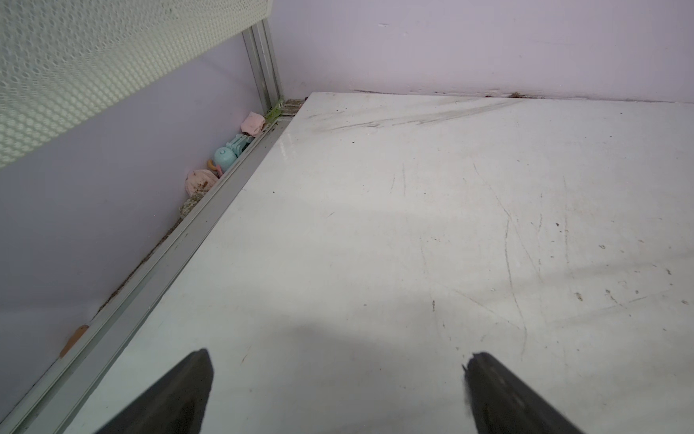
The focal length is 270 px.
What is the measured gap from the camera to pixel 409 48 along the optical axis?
37.0 cm

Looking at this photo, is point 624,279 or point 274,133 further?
point 274,133

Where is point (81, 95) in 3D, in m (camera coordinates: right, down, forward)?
(-0.119, -0.051, 0.117)

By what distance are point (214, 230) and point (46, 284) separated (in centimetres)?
13.5

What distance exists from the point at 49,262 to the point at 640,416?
41.1cm

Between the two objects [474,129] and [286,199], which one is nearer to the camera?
[286,199]

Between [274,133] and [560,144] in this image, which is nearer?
[560,144]

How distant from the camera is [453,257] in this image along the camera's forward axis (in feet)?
0.688

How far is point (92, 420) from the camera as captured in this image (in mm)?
158

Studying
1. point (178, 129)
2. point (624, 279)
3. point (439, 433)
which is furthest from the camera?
point (178, 129)

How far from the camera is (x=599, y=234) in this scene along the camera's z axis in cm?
21.2

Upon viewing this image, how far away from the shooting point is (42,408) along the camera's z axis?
18.2 centimetres

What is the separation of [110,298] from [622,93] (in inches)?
24.92

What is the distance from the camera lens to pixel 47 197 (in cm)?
21.1

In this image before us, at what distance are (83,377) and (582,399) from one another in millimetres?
322

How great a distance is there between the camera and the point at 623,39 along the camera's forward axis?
30.3 cm

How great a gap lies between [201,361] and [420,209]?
0.662 feet

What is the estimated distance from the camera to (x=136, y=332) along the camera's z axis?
0.196m

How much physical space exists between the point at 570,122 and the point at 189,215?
45.1 centimetres

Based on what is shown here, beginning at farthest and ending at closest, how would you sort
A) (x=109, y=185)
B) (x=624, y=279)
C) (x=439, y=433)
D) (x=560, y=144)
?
(x=560, y=144) > (x=109, y=185) > (x=624, y=279) > (x=439, y=433)

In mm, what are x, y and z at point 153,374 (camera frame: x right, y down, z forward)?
(-126, 96, 172)

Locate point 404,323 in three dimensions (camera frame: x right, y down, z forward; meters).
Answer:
(0.039, 0.067, 0.179)

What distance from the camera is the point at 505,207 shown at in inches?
9.38
